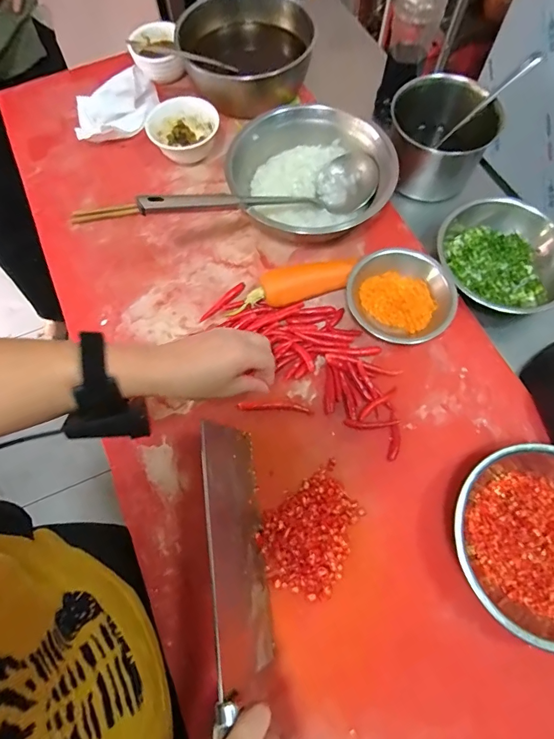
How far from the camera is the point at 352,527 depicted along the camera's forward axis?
45.2 cm

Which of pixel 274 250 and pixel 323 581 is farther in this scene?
pixel 274 250

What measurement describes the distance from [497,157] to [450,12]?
0.450 m

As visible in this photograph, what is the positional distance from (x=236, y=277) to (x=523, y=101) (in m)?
1.261

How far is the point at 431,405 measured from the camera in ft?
1.638

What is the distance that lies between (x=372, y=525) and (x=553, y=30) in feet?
4.724

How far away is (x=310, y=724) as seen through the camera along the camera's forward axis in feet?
1.275

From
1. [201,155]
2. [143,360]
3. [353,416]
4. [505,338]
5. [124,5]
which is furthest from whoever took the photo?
[124,5]

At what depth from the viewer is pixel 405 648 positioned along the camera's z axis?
0.411 meters

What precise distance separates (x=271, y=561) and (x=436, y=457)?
22.6cm

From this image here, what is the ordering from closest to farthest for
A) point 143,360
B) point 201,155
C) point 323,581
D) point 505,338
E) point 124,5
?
point 143,360, point 323,581, point 505,338, point 201,155, point 124,5

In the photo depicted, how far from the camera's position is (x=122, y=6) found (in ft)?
3.998

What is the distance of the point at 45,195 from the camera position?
620 millimetres

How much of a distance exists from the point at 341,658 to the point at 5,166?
3.614 feet

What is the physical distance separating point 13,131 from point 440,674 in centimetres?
95.9

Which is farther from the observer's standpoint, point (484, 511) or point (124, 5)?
point (124, 5)

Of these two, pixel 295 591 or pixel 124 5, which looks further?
pixel 124 5

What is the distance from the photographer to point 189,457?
1.607 ft

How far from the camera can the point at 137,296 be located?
567 millimetres

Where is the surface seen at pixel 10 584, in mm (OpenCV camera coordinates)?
(-162, 130, 243)

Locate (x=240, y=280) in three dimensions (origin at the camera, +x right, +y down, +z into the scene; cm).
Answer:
(-5.2, -12.7, 57.4)

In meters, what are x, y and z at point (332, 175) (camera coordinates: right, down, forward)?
(0.085, -0.295, 0.611)

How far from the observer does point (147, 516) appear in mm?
459
